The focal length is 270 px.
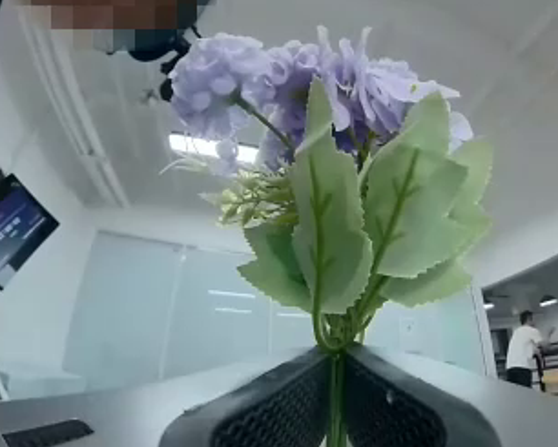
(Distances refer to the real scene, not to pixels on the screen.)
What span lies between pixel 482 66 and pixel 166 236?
3940 mm

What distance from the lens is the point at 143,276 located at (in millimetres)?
3008

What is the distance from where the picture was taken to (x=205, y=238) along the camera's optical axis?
3351 millimetres

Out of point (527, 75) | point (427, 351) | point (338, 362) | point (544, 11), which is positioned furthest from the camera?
point (427, 351)

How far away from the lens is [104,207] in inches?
129.25

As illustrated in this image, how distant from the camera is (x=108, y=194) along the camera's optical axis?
10.091 feet

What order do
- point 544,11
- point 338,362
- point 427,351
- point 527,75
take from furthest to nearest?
1. point 427,351
2. point 527,75
3. point 544,11
4. point 338,362

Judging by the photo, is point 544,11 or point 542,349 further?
point 542,349

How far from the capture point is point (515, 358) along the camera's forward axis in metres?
2.367

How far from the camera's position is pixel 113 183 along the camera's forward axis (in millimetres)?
2873

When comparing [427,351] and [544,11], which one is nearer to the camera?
[544,11]

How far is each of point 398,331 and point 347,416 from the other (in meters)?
3.489

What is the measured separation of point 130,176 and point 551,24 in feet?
15.557

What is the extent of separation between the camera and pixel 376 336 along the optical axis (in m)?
2.984

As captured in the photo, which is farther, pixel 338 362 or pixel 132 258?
pixel 132 258

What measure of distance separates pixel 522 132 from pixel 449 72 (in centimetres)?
146.6

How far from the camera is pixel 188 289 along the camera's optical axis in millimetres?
3035

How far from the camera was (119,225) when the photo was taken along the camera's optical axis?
10.528ft

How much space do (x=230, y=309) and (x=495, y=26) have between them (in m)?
3.908

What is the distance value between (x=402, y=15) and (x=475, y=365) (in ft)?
13.951

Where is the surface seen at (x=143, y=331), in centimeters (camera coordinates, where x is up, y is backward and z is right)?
(-110.6, -275.4, -144.0)

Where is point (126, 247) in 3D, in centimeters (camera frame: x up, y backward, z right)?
(-27.6, -311.7, -176.7)

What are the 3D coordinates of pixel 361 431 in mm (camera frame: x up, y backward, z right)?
(-77, -84, 27)
